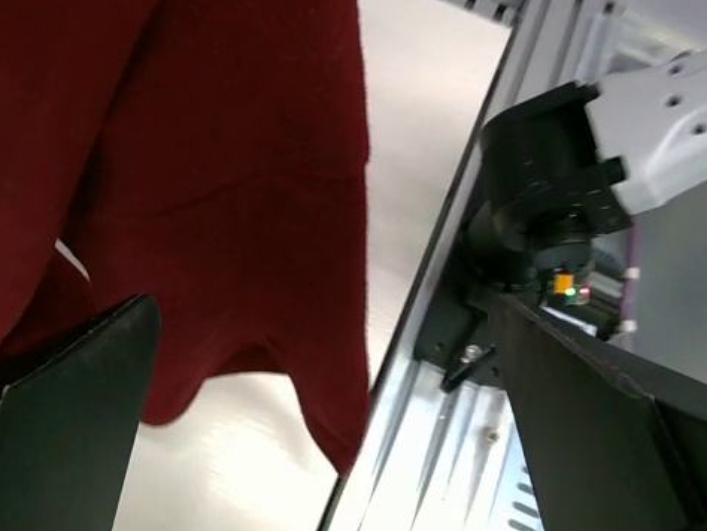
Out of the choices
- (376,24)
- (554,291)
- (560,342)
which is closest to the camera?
(560,342)

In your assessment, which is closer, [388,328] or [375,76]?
[388,328]

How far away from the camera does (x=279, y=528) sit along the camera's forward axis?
345mm

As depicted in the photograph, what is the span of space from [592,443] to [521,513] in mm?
306

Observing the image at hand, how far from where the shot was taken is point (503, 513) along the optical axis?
1.209 feet

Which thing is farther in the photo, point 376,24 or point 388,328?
point 376,24

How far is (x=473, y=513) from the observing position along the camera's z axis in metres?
0.365

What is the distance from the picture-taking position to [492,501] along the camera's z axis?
1.214 ft

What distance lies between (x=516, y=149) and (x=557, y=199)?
0.037 m

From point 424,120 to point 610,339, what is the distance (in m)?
0.221

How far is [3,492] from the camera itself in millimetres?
81

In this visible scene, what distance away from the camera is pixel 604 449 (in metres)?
0.094

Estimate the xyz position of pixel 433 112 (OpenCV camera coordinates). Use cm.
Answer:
(6.6, -12.8, 48.3)

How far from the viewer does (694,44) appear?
559 millimetres

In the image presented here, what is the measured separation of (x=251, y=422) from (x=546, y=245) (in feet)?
0.676

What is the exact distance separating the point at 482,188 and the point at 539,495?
35.1 cm

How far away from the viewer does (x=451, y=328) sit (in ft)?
1.322

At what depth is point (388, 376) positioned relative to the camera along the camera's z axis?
391 mm

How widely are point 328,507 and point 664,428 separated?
31.2 centimetres

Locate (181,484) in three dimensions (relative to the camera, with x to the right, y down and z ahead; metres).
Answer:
(-0.102, 0.129, 0.345)

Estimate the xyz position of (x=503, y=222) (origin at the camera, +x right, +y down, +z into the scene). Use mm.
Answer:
(83, -24, 323)

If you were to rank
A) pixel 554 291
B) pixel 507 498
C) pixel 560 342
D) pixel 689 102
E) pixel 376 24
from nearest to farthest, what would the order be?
pixel 560 342 → pixel 689 102 → pixel 507 498 → pixel 554 291 → pixel 376 24

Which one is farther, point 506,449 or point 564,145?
point 506,449
